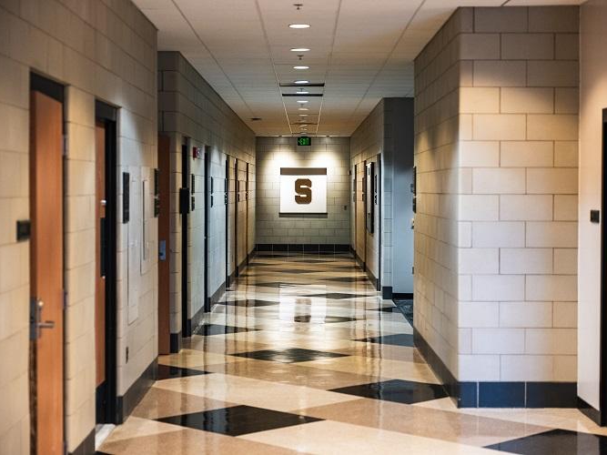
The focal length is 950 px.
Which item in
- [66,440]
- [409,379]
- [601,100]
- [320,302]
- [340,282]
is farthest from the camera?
[340,282]

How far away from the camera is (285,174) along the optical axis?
77.6 feet

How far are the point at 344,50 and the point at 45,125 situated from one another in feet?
15.5

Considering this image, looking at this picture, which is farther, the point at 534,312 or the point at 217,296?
the point at 217,296

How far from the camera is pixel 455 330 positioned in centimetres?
693

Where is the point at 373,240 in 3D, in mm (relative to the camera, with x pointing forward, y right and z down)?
(14962, 1101, 207)

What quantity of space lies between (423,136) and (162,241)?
2535 mm

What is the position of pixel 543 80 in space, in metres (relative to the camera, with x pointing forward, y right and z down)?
(6.70, 1.70, -1.04)

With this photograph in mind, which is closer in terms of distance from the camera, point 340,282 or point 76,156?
point 76,156

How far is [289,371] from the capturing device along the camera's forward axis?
26.4 ft

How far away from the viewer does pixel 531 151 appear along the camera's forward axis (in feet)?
22.0

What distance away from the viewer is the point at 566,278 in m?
6.70

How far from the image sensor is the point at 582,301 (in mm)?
6558

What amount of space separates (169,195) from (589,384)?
13.8ft

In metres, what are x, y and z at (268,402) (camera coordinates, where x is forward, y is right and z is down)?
(6.86, -0.25, 1.26)

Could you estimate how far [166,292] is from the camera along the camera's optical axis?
29.0 feet

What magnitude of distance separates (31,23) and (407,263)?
372 inches

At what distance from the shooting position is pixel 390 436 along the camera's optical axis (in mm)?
5950

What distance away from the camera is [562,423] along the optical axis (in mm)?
6245

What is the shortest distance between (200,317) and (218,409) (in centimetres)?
431

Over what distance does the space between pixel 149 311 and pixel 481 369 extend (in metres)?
2.57

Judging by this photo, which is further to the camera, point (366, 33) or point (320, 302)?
point (320, 302)

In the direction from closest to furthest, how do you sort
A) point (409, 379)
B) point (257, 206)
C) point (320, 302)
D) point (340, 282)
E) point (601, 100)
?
point (601, 100), point (409, 379), point (320, 302), point (340, 282), point (257, 206)
